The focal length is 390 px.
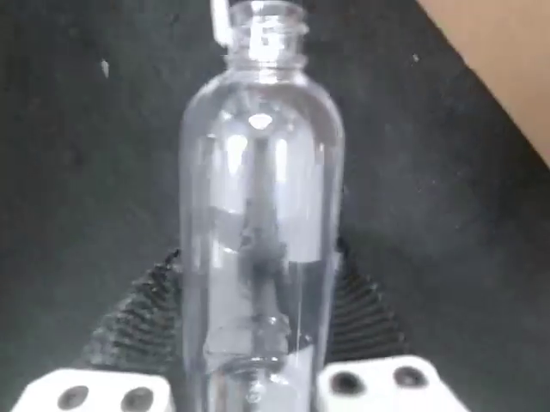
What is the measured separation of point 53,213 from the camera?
0.13 metres

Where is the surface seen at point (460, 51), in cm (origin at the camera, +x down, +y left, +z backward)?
(-4.5, -5.7, -11.8)

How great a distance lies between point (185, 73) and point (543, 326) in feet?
0.49

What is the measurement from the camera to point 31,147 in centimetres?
12.7

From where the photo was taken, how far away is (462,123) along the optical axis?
12.3 centimetres

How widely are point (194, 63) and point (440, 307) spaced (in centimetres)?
11.6

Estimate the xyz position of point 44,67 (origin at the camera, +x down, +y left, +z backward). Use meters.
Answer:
(-0.042, 0.070, -0.122)

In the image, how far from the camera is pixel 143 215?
13.0 cm

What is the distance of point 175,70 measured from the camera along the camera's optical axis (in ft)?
0.40

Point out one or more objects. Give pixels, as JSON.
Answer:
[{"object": "uncapped bottle", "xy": [259, 172]}]

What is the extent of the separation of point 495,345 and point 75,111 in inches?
6.44

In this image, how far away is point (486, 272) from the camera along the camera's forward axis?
0.13 m

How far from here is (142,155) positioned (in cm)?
12.6

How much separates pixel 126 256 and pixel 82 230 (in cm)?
1.7

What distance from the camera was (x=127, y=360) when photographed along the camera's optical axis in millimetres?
107
